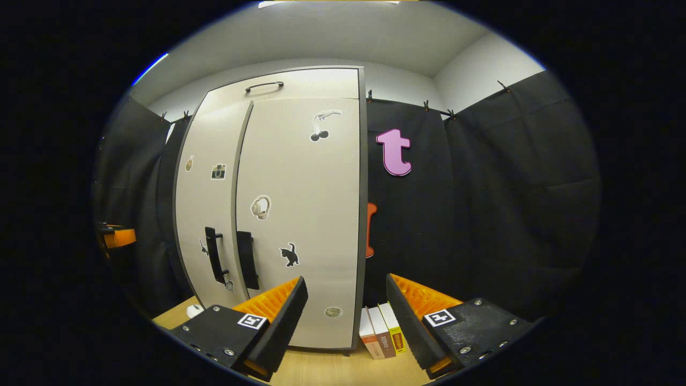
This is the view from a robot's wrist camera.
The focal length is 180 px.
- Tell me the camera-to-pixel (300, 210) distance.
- around 12.3 inches
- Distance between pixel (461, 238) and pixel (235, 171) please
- around 39.7 inches
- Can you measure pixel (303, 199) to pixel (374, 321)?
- around 18.1 inches
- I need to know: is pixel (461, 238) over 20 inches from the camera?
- yep
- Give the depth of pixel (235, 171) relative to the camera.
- around 11.9 inches
